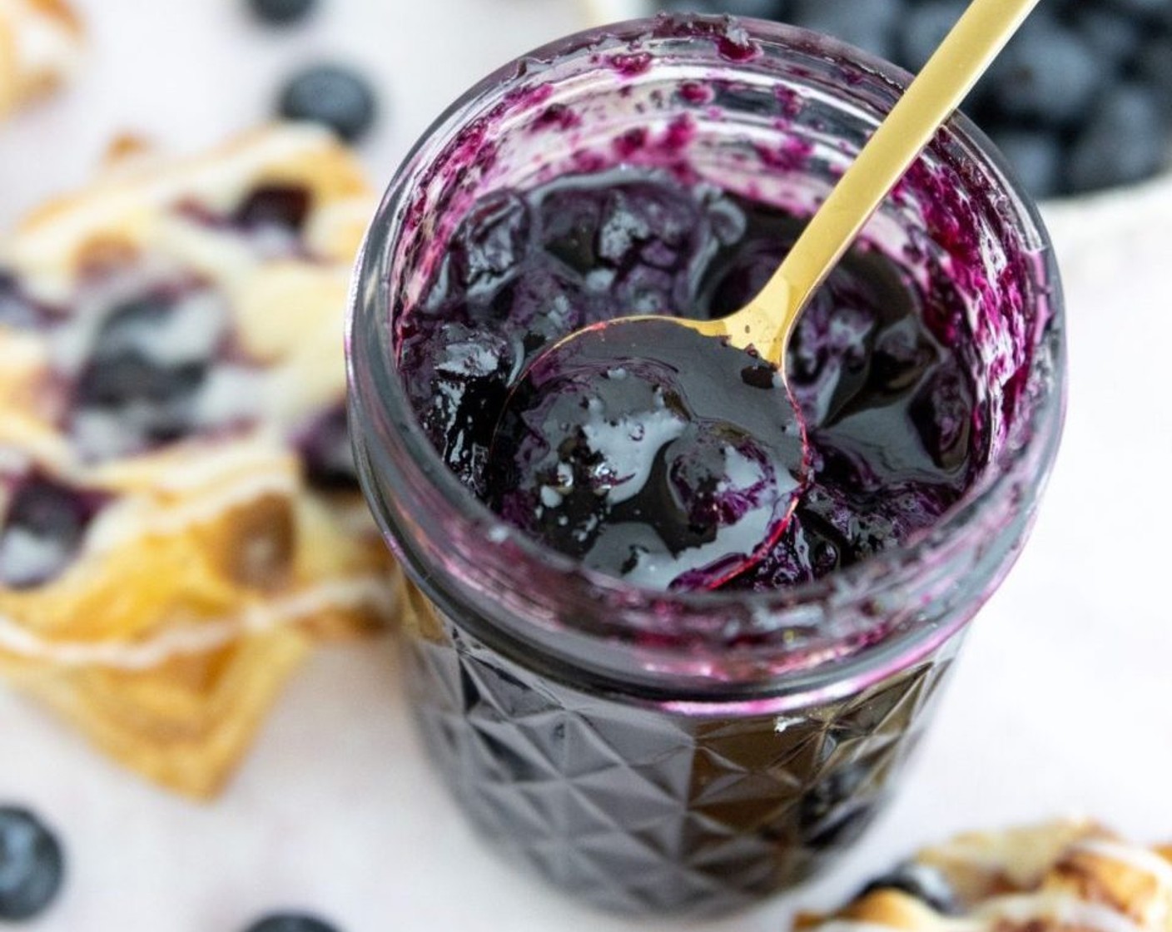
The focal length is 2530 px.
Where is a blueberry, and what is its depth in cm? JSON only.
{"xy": [1047, 74], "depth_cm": 35.6}
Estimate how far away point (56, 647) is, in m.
0.311
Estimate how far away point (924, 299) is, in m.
0.280
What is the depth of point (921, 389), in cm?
27.1
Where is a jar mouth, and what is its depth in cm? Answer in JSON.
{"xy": [611, 594], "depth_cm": 23.2}
